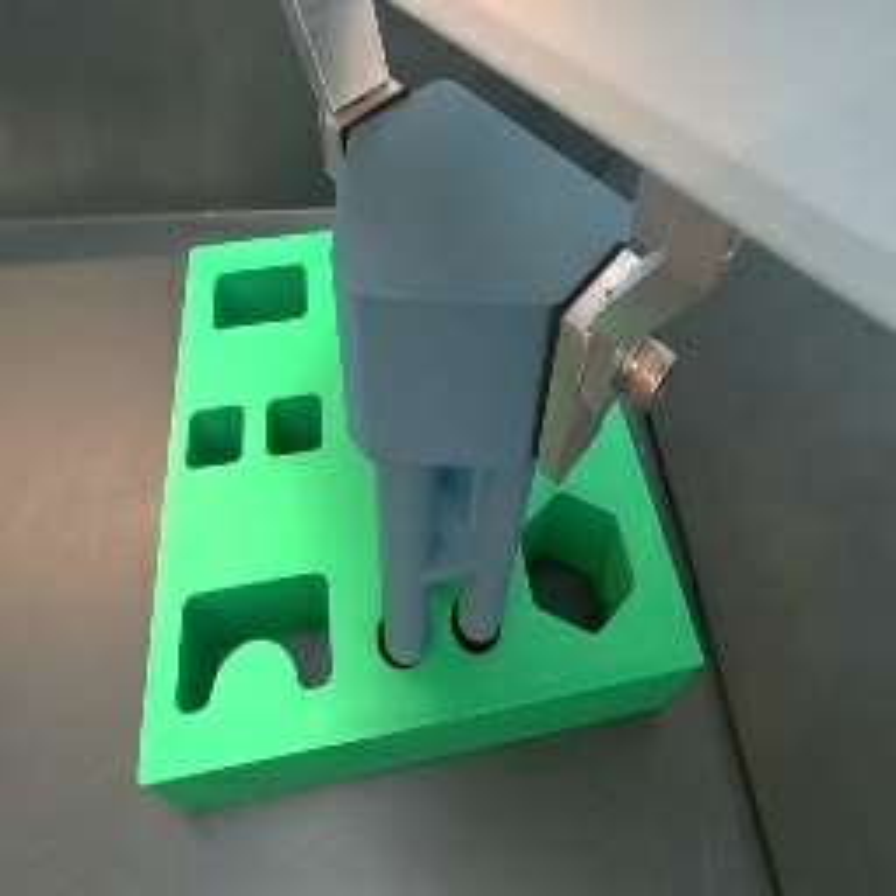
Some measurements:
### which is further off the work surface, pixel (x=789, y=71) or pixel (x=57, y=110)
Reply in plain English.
The one that's higher is pixel (x=789, y=71).

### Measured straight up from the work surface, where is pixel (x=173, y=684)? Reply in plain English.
Pixel (x=173, y=684) is 2 inches above the work surface.

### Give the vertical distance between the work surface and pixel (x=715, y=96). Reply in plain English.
Measured up from the work surface, pixel (x=715, y=96) is at 9 inches.

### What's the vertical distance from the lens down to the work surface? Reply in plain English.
The lens's height over the work surface is 11 inches.

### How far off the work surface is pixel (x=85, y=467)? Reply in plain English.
Relative to the work surface, the height of pixel (x=85, y=467) is 0 inches.

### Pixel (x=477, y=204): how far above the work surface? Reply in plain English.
Measured up from the work surface, pixel (x=477, y=204) is at 8 inches.

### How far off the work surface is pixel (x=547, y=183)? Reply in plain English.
Measured up from the work surface, pixel (x=547, y=183) is at 8 inches.

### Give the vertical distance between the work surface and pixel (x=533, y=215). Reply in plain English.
Pixel (x=533, y=215) is 8 inches above the work surface.

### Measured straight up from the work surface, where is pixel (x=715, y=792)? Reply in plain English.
Relative to the work surface, the height of pixel (x=715, y=792) is 0 inches.

